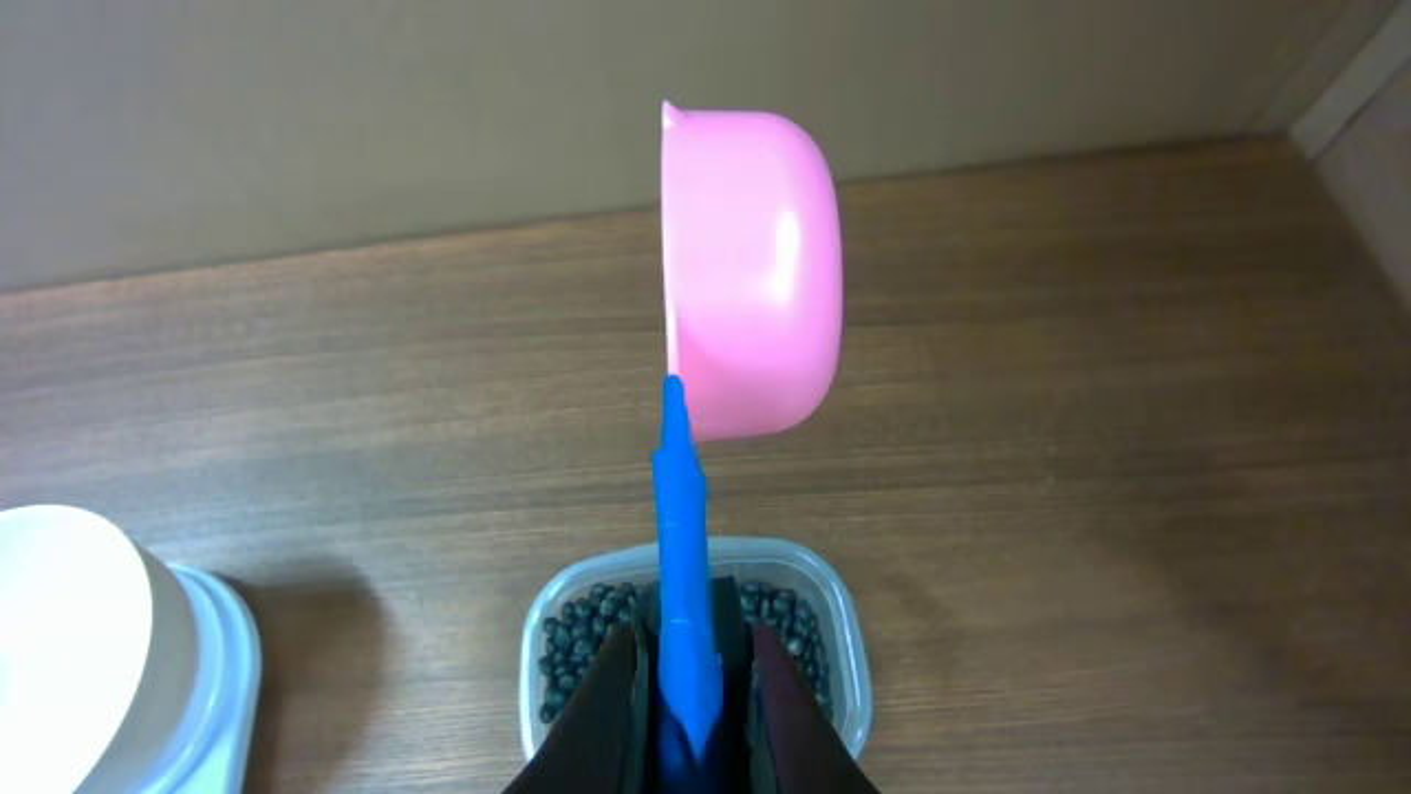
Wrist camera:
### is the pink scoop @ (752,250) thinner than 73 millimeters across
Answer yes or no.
Yes

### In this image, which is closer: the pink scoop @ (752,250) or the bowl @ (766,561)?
The pink scoop

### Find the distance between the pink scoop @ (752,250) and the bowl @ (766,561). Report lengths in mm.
248 millimeters

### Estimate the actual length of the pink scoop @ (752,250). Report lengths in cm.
6.4 centimeters

